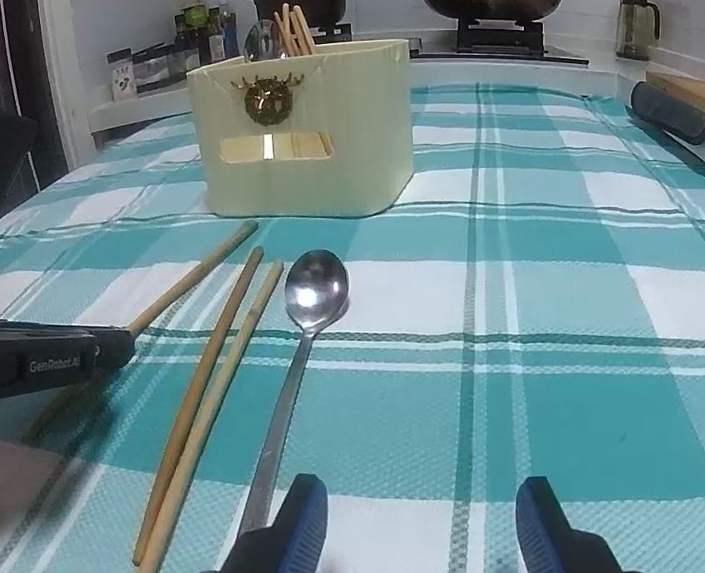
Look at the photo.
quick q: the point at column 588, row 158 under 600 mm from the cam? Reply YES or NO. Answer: YES
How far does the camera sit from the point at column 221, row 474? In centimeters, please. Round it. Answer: I'd estimate 18 cm.
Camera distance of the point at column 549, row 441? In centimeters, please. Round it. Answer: The camera is 18 cm from the point at column 549, row 441.
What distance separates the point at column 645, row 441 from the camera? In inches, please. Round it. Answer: Approximately 7 in.
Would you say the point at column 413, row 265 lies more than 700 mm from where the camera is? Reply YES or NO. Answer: NO
